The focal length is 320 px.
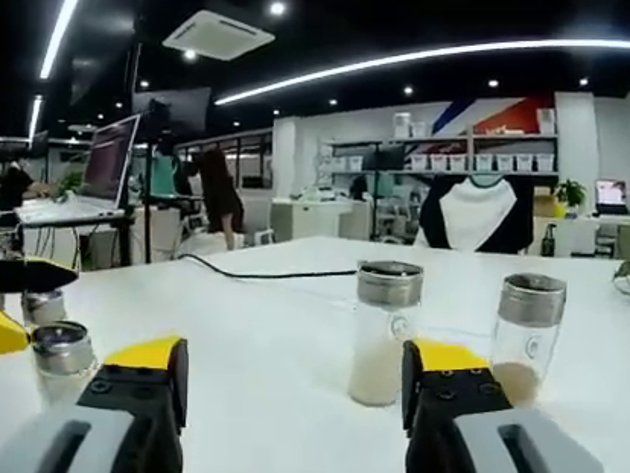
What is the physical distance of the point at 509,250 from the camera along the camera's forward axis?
882 mm

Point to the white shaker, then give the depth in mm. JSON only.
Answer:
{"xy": [384, 333], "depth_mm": 242}

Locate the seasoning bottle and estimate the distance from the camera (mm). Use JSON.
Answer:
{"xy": [63, 359], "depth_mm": 142}

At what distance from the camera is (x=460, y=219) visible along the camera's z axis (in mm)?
1069

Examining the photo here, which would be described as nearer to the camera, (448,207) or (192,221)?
(448,207)

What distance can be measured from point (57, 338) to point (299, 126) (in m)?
5.80

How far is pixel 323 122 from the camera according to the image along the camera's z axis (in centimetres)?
545.4

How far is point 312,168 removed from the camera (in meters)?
5.55

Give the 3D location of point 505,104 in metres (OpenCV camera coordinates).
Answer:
(3.044, -1.958, 4.071)

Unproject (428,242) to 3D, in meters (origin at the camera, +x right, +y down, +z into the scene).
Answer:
(0.420, 0.029, 1.143)

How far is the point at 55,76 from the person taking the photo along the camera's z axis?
321.5 cm

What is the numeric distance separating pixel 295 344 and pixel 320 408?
0.413 feet

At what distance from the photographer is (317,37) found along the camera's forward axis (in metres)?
3.33

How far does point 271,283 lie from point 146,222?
149.5 cm

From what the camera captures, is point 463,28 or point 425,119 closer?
point 463,28

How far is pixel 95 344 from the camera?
29.9 centimetres

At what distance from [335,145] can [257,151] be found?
1.39m

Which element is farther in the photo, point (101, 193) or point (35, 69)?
point (35, 69)

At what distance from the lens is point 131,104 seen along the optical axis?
78.3 cm
